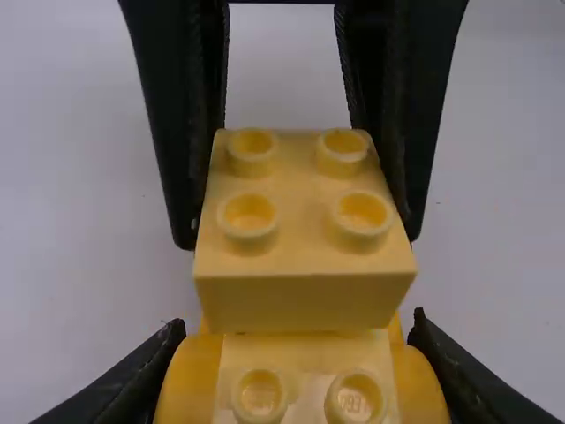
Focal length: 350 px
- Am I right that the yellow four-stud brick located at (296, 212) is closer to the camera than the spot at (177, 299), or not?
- yep
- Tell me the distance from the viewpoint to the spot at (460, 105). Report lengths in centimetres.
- 19.5 centimetres
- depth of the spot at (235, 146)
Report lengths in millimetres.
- 64 millimetres
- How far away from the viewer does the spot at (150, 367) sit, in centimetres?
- 7.1 centimetres
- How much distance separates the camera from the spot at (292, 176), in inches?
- 2.5 inches
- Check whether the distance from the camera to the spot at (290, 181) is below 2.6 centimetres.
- nope
